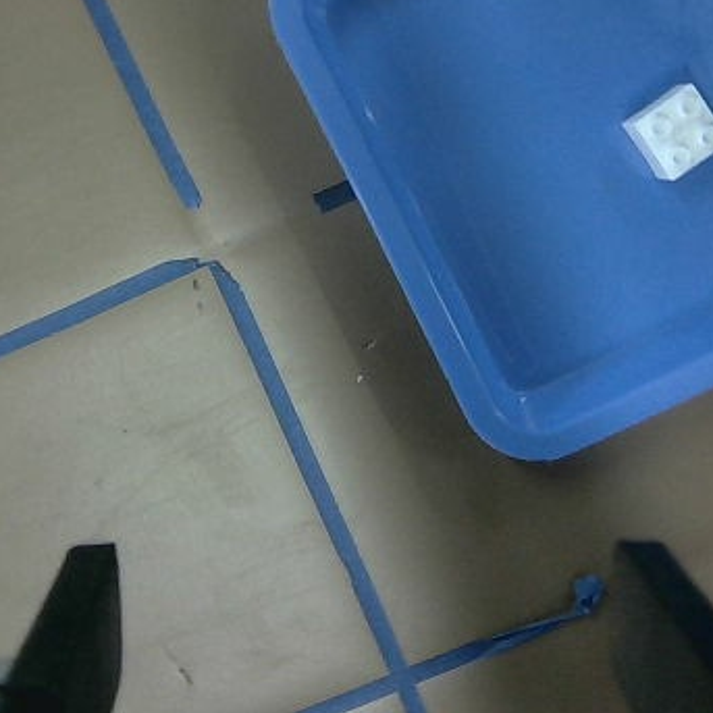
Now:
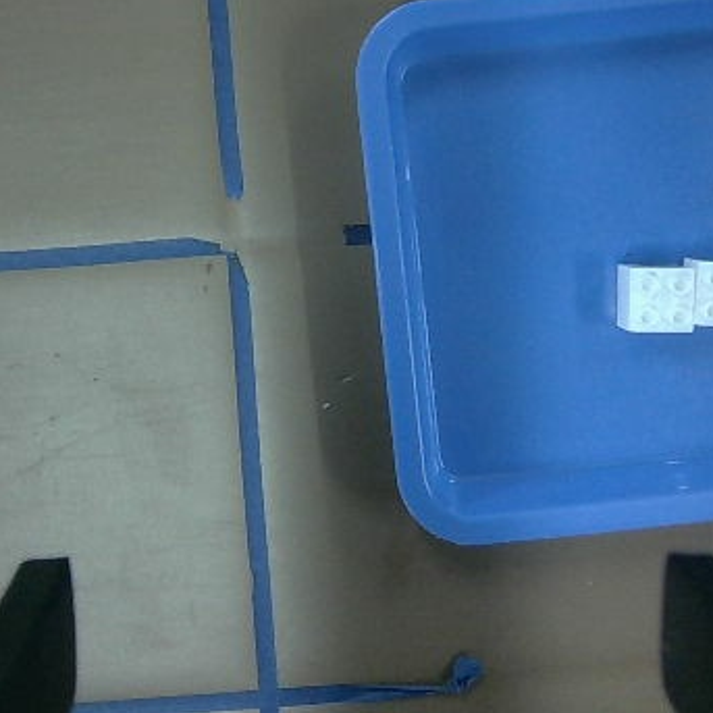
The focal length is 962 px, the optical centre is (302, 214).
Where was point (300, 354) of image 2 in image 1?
[313, 339]
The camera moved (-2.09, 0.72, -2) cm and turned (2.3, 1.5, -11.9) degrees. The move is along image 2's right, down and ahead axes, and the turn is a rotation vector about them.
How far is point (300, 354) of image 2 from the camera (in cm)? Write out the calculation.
Match in image 1: (313, 339)
Lens distortion: small
Corrected for the turn = (313, 339) rotated by (-2.3, -1.5, 11.9) degrees = (258, 375)
Disparity in x = 258 - 300 = -42 px
Pixels from centre = 258 - 302 = -44 px
Depth = (focal length * move right - pixels from centre * move ahead) / disparity = (962 * (-2.09) - (-44) * (-2)) / (-42) = (-2010.58 - 88) / (-42) = -2098.58 / (-42) = 50.0 cm
